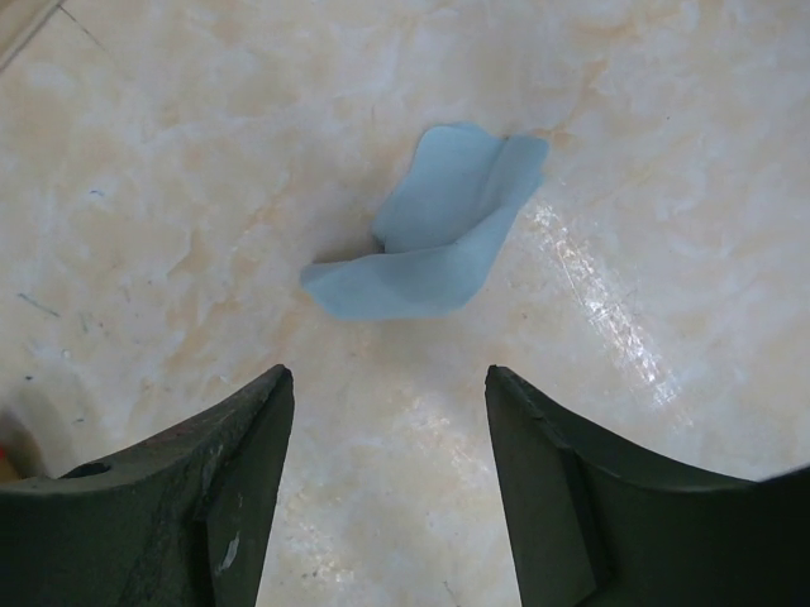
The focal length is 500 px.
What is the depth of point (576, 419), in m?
0.10
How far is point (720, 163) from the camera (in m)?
0.21
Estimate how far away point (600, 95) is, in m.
0.21
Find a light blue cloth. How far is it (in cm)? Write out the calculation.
Location: (443, 226)
Opposite edges: (356, 319), (519, 136)
Size in pixels = √((519 - 356)² + (319 - 136)²) = 245 px
Real size ≈ 10.6 cm
Distance = focal length × real size / size in pixels = 500 × 10.6 / 245 = 21.6 cm
